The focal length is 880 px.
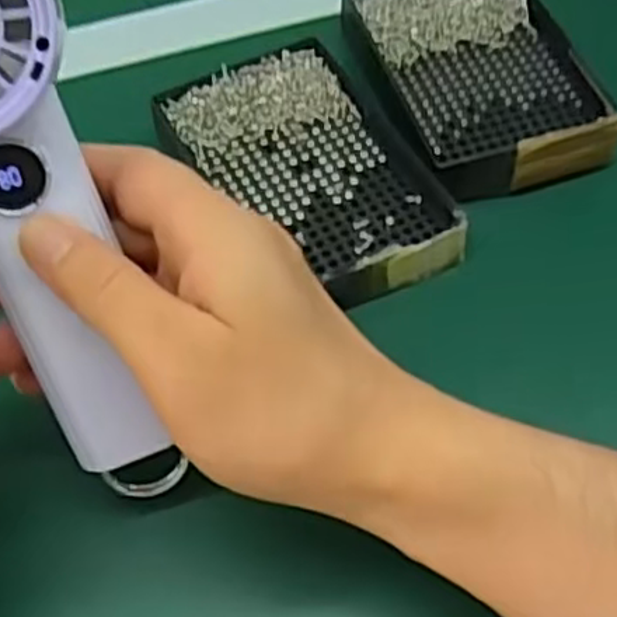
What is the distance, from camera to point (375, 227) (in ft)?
1.238

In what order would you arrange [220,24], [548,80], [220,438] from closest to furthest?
[220,438], [548,80], [220,24]

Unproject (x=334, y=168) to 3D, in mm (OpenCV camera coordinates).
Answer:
(12, -62, 399)

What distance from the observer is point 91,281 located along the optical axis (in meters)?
0.247

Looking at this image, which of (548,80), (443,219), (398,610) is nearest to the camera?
(398,610)

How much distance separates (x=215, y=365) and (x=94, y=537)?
0.118 m

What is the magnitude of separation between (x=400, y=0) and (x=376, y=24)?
0.021 metres

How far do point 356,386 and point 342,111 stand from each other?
203 millimetres

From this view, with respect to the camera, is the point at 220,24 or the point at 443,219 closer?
the point at 443,219

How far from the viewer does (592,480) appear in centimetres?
23.4

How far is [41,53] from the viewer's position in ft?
0.779

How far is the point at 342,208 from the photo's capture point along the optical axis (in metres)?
0.385

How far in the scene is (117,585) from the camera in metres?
0.303

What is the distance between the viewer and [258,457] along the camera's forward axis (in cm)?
23.6

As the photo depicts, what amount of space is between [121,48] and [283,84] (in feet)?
0.388

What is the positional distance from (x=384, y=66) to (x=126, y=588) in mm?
269

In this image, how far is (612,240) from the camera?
38.3 cm

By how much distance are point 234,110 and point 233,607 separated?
0.230 m

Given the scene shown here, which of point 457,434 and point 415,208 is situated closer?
point 457,434

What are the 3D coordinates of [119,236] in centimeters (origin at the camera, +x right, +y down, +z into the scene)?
(-6.1, -2.3, 28.4)

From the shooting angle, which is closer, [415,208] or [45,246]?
[45,246]

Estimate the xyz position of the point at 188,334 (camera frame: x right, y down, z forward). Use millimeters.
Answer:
(-32, 7, 231)

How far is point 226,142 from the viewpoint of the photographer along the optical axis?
0.408 meters
